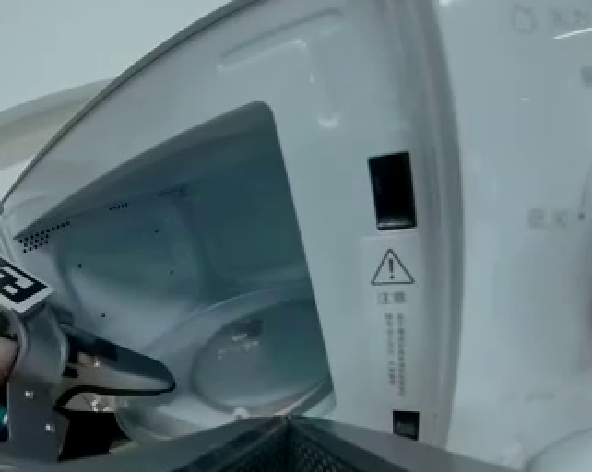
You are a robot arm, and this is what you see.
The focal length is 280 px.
[request] What depth does the camera see the surface at (336, 238) at? Answer in a sentence.
[reply] In camera coordinates, the surface at (336, 238) has a depth of 9.0 centimeters.
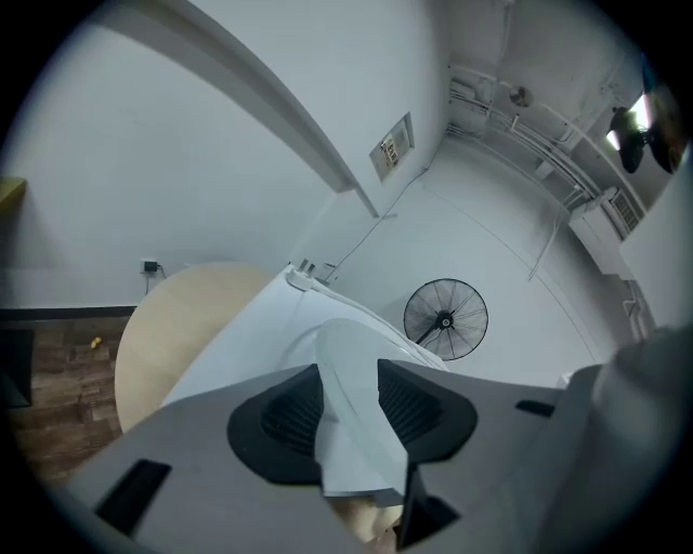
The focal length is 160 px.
[request] What depth does the camera see the surface at (378, 285) at? Answer in a sentence.
[reply] In camera coordinates, the surface at (378, 285) has a depth of 186.6 centimeters.
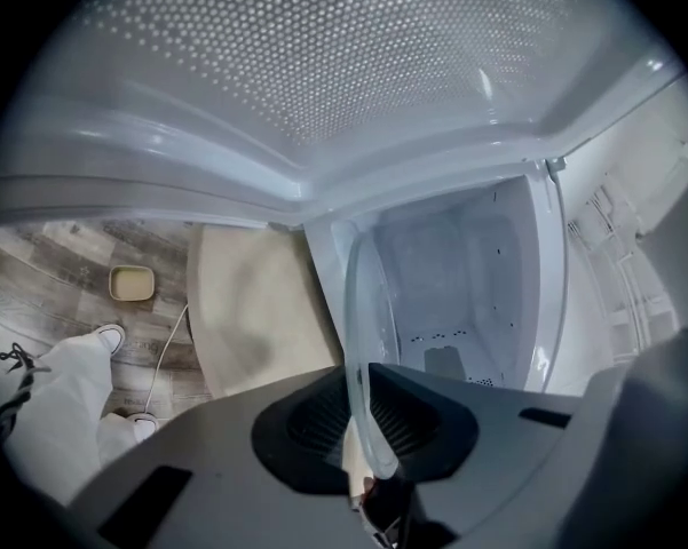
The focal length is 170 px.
[request] What depth does the camera see the surface at (424, 247) at? Answer in a sentence.
[reply] In camera coordinates, the surface at (424, 247) has a depth of 37.1 centimeters.
